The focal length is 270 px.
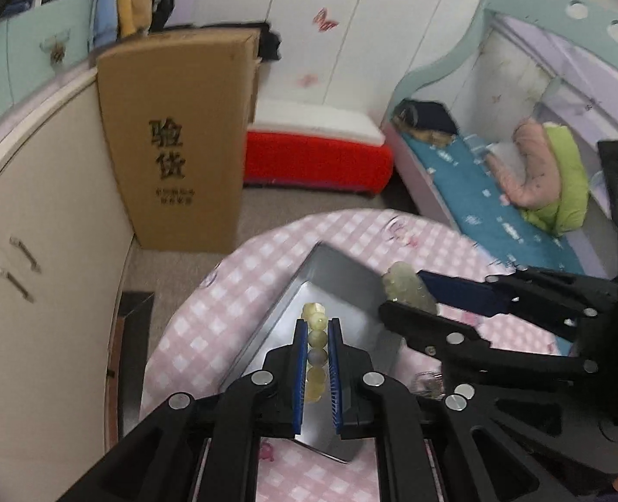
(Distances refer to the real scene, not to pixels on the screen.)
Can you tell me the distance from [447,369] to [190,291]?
1044 millimetres

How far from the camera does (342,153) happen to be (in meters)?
1.224

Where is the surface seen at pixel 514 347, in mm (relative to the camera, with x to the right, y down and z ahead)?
(281, 131, 270)

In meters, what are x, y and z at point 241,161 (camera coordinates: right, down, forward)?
(-0.235, -0.312, 0.879)

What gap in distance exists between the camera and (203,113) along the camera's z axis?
0.626 metres

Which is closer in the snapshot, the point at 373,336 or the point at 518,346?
the point at 373,336

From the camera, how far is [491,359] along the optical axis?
2.94 inches

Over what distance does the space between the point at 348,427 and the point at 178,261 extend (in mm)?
1133

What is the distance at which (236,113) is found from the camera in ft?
2.137

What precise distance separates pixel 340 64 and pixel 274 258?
4.387 ft

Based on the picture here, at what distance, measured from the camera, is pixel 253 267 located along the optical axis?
0.271 meters

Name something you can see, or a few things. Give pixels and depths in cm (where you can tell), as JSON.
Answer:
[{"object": "pendant", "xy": [407, 288], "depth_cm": 13.9}, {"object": "open silver metal tin", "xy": [340, 268], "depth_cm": 23.2}, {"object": "bed", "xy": [483, 203], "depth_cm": 104.8}, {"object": "pale yellow bead bracelet", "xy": [316, 351]}]

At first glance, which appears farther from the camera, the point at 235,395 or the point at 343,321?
the point at 343,321

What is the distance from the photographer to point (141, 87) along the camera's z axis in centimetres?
50.9

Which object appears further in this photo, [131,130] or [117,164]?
[117,164]

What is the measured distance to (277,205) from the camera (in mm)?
1344

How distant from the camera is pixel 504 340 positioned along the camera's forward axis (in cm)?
27.4

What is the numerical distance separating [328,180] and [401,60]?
82.0cm
